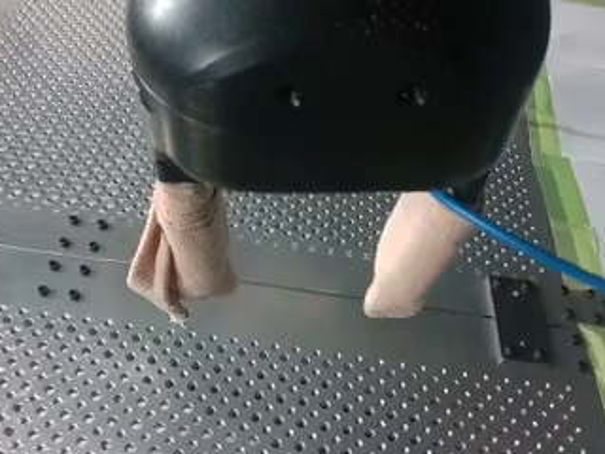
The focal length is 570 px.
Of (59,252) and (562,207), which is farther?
(562,207)

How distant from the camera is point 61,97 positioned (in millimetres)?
720

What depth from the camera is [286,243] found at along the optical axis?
620mm

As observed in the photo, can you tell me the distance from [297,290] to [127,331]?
17.2 centimetres

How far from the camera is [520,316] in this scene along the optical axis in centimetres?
59.5

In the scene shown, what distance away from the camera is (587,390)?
1.819ft

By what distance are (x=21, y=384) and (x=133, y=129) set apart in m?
0.338

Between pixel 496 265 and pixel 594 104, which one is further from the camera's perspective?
pixel 594 104

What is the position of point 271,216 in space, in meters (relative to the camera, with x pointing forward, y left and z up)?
(0.641, 0.035, 0.012)

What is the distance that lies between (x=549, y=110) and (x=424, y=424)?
1.725 ft

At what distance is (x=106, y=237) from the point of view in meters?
0.592

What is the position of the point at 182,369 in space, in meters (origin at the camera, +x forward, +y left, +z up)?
(0.510, 0.108, -0.129)

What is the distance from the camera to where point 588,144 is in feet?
2.621

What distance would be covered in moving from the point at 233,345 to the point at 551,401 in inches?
11.78

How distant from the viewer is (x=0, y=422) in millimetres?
458

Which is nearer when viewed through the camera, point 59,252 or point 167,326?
point 167,326

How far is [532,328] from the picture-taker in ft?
1.929
